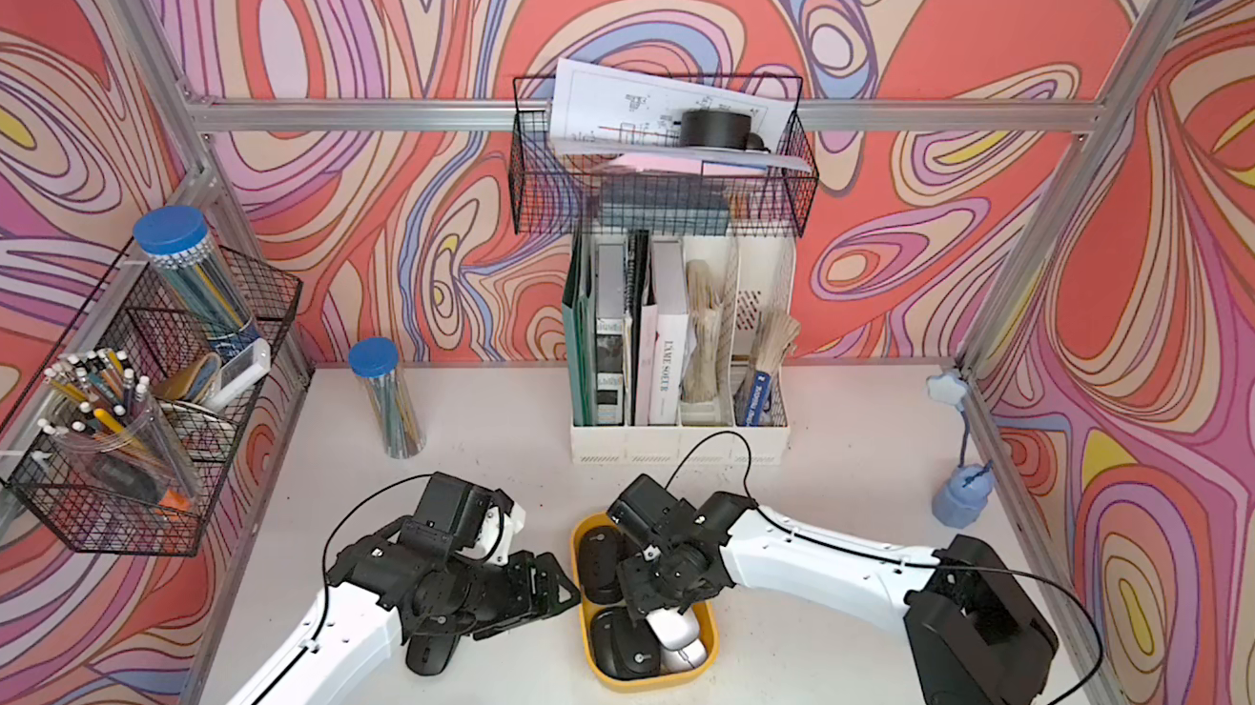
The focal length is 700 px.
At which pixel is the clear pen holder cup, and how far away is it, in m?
(96, 401), 0.612 m
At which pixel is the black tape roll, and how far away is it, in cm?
(700, 129), 84.0 cm
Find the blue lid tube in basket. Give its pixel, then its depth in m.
(176, 241), 0.706 m
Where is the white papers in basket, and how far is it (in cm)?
(592, 105), 86.9 cm
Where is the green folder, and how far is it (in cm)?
(580, 309), 88.3 cm
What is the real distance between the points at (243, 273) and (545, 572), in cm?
52.9
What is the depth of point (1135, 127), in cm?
88.9
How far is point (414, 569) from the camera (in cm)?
55.9
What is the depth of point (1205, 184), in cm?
77.5
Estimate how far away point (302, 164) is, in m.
0.98
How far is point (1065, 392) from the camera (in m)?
1.02
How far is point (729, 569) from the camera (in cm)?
63.1
